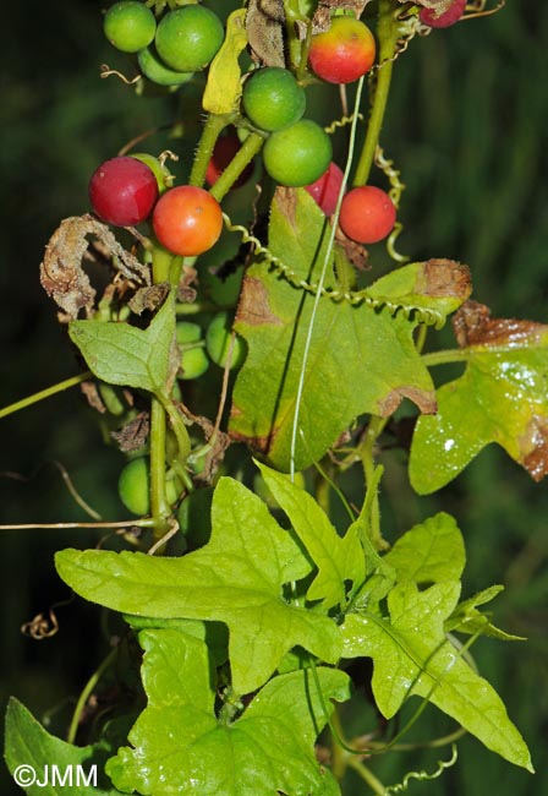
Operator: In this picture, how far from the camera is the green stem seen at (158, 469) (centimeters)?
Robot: 20.8
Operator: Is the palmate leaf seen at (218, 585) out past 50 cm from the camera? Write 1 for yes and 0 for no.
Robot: 0
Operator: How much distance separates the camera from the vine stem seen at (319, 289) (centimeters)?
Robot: 20.5
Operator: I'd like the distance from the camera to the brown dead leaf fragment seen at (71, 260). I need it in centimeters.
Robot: 20.7
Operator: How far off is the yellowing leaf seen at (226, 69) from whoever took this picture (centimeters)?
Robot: 19.8
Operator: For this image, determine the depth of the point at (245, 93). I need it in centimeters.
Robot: 19.7
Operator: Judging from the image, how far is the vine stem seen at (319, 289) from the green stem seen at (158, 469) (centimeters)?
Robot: 2.9
